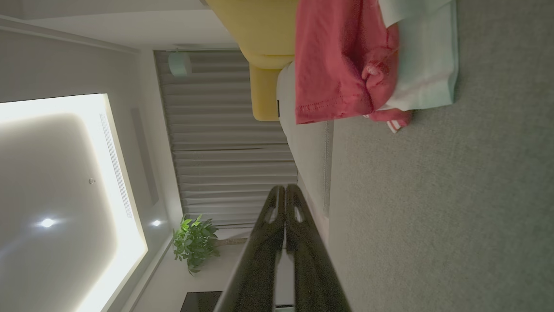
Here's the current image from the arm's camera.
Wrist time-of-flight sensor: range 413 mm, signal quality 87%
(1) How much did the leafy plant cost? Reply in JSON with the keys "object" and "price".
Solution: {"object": "leafy plant", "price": "can't tell from the photo"}
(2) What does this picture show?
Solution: A sideways view of a living room, with a gripper over a grey fabric surface where red and pale green cloth items lie, and curtains, a plant and a lit ceiling beyond.
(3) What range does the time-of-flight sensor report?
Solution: 413 mm
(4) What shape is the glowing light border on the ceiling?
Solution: Rectangular
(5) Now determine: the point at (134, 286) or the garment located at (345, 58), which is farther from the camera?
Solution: point at (134, 286)
